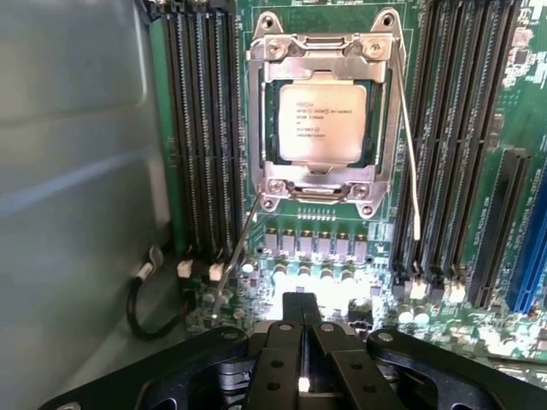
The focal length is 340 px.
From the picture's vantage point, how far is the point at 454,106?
0.526ft

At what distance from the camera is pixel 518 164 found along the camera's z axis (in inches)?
6.28

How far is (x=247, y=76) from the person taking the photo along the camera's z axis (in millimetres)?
174

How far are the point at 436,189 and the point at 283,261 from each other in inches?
3.84

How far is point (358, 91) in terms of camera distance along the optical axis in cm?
16.2

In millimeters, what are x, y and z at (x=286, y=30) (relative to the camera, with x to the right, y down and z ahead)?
(7, -88, 164)

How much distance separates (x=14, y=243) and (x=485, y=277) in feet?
0.711

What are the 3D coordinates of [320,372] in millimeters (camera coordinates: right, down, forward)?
(14, 48, 99)

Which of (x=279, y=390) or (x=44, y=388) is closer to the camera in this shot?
(x=279, y=390)

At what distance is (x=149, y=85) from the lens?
0.595ft

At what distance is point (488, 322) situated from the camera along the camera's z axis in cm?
20.4

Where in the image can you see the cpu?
(325,124)

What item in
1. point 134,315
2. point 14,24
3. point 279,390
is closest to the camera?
point 279,390

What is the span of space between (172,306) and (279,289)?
0.241 feet

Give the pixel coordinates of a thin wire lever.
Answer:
(412, 161)

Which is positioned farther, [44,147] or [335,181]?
[335,181]

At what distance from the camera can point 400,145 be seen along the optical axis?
172 mm

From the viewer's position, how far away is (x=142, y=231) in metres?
0.193

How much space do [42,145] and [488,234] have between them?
0.695ft
